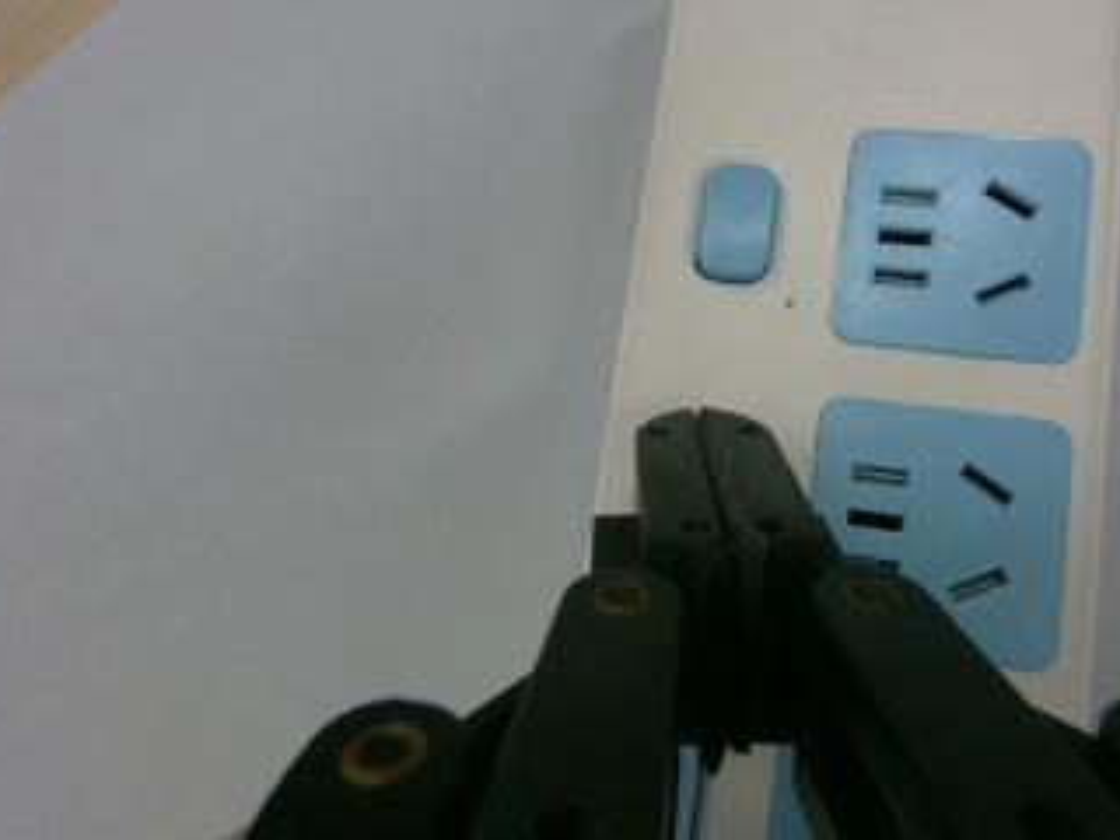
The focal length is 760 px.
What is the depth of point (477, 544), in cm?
14.6
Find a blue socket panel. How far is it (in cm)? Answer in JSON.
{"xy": [946, 526], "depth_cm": 10.5}
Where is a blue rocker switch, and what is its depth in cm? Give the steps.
Position in the image: (736, 222)
Opposite edges: (730, 283), (742, 164)
Size in pixels = sqrt((742 - 730)^2 + (283 - 164)^2) = 120 px
True size ≈ 1.9 cm
Distance = focal length * true size / size in pixels = 760 * 1.9 / 120 = 12.0 cm
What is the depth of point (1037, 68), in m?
0.114
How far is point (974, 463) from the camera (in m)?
0.106
